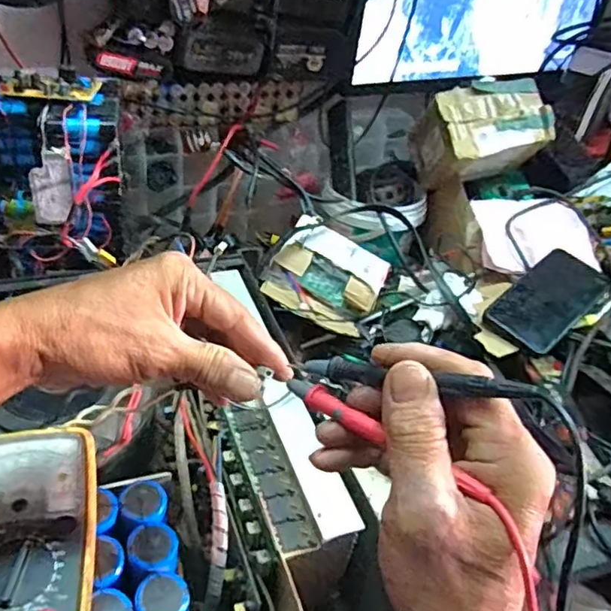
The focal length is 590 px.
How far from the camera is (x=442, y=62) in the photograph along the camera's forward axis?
0.887 meters

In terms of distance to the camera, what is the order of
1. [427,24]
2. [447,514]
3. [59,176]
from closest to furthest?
[447,514], [59,176], [427,24]

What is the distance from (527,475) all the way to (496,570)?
4.1 cm

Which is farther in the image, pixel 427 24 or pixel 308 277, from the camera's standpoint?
pixel 427 24

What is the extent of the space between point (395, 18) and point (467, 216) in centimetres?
27.6

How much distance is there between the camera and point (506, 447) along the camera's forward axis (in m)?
0.268

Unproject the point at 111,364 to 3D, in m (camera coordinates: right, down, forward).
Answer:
(-0.100, 0.030, 0.297)

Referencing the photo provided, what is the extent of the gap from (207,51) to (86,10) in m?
0.165

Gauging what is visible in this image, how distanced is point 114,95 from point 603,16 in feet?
2.499

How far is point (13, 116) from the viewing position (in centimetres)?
56.9

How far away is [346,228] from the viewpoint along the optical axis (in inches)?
31.58

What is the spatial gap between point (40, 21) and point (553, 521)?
31.07 inches

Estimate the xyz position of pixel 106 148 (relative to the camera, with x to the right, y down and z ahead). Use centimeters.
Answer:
(-20.0, -15.7, 57.2)

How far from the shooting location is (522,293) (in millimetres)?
731

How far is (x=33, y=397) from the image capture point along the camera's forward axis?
1.532 feet

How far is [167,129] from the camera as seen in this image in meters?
0.770

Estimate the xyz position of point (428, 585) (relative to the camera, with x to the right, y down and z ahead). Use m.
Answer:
(0.049, 0.114, 0.253)

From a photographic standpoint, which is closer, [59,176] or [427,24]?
[59,176]

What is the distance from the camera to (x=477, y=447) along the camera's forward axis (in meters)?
0.275

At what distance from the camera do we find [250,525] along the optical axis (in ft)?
1.472

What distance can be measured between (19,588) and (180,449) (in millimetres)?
175

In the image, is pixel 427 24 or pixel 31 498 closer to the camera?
pixel 31 498

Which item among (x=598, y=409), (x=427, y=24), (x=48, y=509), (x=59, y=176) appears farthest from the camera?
(x=427, y=24)
